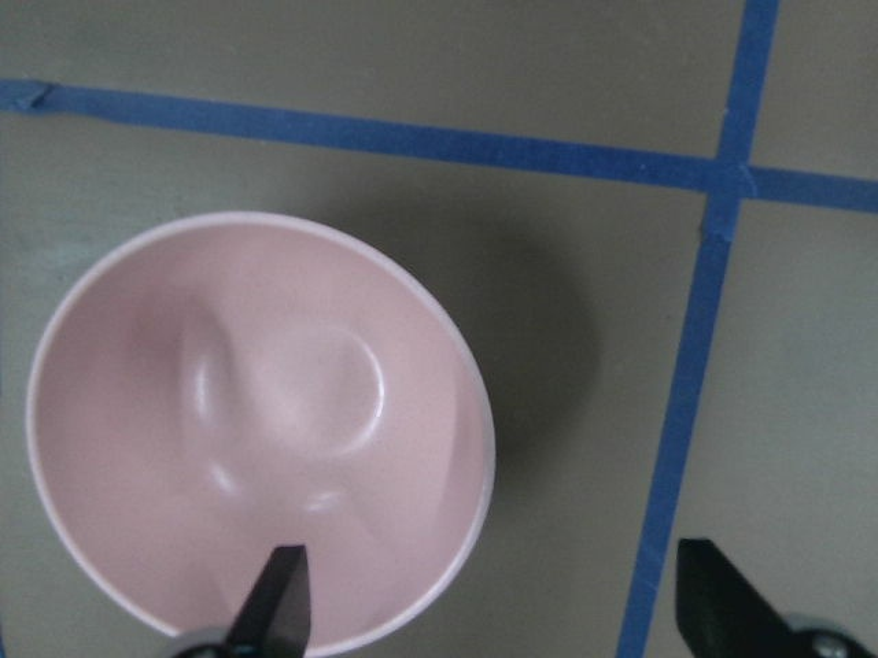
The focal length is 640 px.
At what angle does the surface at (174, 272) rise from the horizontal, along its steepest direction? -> 74 deg
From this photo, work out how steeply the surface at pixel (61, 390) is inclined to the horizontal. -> 75 deg
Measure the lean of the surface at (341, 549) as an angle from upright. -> 30 deg
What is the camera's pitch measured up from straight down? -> 12 deg
